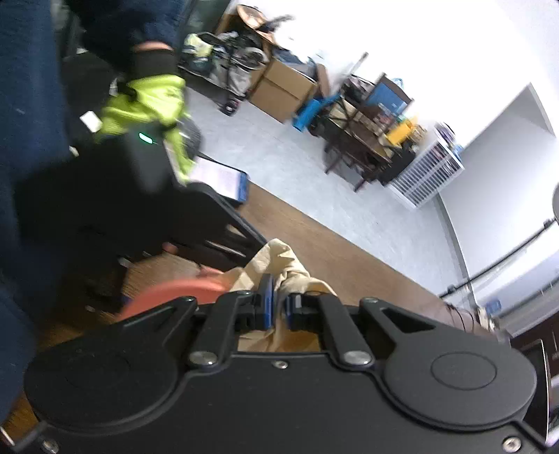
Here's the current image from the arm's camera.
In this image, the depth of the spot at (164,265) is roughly 31.4 cm.
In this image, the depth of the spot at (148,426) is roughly 3.4 cm.
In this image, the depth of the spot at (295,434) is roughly 3.7 cm.
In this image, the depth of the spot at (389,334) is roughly 6.7 cm.
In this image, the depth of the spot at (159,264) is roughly 31.1 cm.
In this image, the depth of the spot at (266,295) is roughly 11.1 cm.
